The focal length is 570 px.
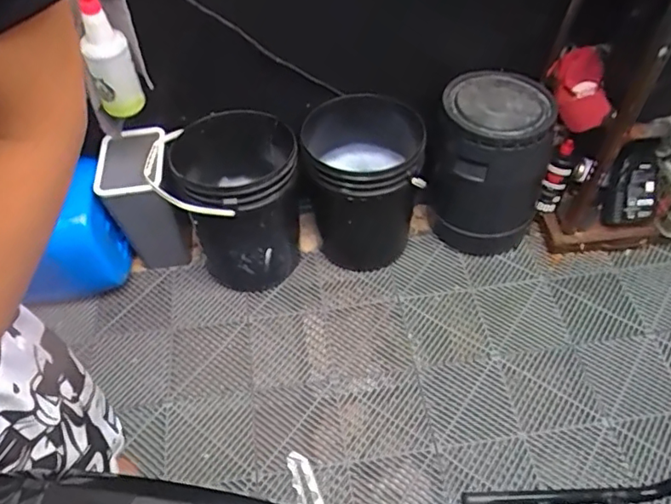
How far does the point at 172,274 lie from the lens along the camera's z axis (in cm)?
155.6

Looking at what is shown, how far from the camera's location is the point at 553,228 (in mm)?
1579

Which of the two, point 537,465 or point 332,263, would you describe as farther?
point 332,263

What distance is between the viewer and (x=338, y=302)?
5.025ft

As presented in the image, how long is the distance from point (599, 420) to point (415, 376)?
1.384ft

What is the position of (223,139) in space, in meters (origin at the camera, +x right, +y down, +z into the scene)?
(-0.283, -0.285, 1.434)

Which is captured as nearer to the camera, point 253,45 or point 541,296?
point 253,45

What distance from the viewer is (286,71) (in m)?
1.322

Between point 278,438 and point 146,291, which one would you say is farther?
point 146,291

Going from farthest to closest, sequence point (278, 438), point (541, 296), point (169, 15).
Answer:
1. point (541, 296)
2. point (278, 438)
3. point (169, 15)

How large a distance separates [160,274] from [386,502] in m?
0.831

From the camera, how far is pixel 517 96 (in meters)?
1.308

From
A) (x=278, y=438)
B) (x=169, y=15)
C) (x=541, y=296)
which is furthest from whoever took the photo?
(x=541, y=296)

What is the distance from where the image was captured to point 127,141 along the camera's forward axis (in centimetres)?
139.0

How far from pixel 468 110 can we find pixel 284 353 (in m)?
0.750

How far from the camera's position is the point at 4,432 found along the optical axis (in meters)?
0.466

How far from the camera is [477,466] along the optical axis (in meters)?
1.248

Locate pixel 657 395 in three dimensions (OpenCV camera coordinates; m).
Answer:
(0.756, 0.337, 1.332)

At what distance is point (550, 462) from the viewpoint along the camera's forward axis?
1.247 metres

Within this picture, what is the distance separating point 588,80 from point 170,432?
1.246m

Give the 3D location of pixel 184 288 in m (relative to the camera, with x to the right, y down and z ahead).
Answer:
(-0.410, 0.098, 1.541)

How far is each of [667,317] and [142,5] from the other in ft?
4.715

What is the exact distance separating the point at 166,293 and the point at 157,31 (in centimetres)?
67.0
